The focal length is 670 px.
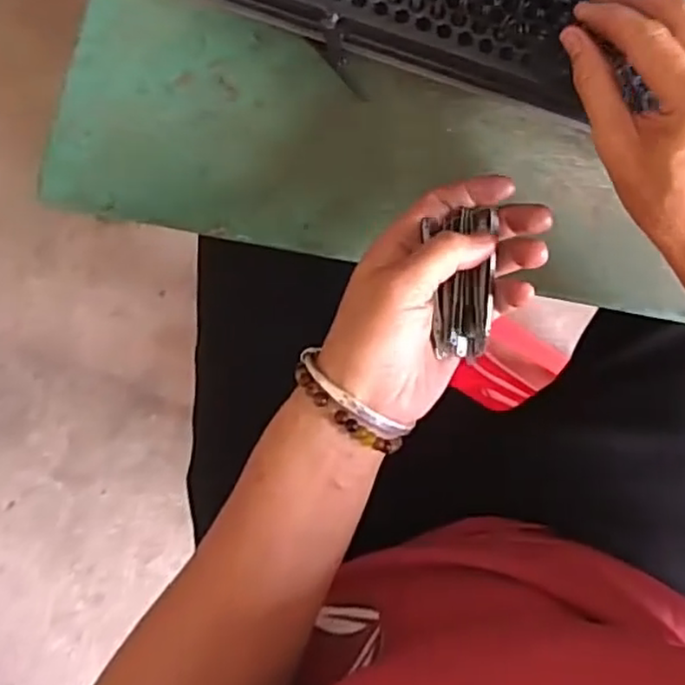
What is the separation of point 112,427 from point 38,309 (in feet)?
0.647

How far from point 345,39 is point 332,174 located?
0.269ft

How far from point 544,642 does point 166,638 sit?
17.5 cm

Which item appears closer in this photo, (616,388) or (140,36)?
(140,36)

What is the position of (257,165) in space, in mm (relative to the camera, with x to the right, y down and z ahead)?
(-48, -111, 404)

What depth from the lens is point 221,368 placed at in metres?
0.526

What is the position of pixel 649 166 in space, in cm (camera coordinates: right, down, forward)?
(13.6, -7.8, 26.5)

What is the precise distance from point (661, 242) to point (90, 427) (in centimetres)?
94.6

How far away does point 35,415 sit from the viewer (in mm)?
1080

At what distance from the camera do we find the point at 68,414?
1.088 metres

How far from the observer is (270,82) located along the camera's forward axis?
0.398 meters

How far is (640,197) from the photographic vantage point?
27.9cm

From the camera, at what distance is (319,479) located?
13.04 inches

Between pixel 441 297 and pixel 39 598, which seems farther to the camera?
pixel 39 598

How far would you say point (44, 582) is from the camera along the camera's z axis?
1121mm

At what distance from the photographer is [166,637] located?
1.157ft

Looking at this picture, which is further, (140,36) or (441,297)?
(140,36)

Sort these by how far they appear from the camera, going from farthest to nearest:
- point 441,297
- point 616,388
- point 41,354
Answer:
point 41,354 → point 616,388 → point 441,297

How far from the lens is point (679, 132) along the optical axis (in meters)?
0.247

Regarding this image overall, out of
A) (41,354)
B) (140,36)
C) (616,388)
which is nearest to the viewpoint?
(140,36)

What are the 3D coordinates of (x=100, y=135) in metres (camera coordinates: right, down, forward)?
(-0.137, -0.127, 0.407)

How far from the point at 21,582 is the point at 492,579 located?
896 millimetres

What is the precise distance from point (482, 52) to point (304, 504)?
0.771ft
